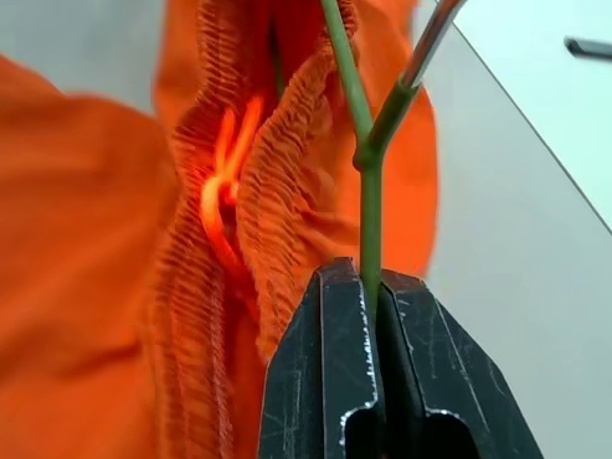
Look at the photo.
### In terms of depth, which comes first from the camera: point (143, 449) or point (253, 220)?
point (253, 220)

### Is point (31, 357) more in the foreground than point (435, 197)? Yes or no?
yes

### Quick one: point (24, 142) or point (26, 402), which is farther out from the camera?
point (24, 142)

